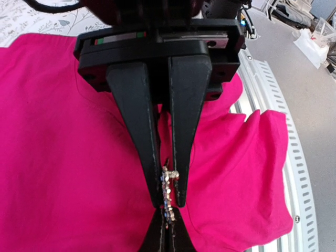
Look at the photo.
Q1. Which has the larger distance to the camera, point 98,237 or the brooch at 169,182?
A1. point 98,237

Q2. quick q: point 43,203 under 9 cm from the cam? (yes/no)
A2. no

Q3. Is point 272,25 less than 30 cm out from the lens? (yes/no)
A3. no

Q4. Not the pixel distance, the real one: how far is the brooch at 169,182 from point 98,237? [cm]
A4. 10.0 cm

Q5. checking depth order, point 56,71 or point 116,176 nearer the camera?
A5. point 116,176

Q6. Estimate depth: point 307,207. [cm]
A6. 17.6 cm

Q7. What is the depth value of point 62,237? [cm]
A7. 11.7 cm

